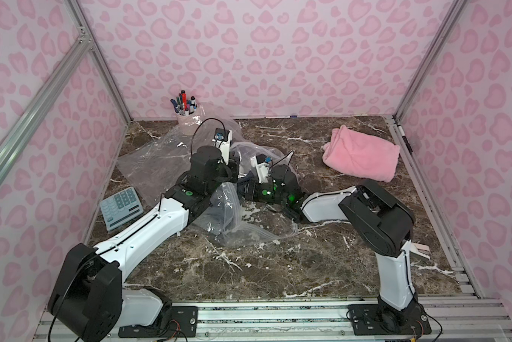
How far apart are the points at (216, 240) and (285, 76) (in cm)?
66.2
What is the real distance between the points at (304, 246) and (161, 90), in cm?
80.9
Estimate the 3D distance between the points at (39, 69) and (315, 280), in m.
0.969
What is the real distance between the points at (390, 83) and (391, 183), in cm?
41.2
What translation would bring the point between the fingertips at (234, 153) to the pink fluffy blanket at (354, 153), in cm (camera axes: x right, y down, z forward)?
44.0, 1.0, 22.1
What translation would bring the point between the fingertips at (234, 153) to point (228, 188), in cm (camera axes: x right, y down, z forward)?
-1.4, 9.8, -3.8
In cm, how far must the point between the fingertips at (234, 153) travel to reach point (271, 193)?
16.0
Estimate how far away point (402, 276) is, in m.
0.584
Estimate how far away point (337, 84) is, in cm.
114.7
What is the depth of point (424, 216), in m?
0.942
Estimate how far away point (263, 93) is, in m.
1.181
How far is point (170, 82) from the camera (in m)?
1.132
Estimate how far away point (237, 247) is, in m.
0.881
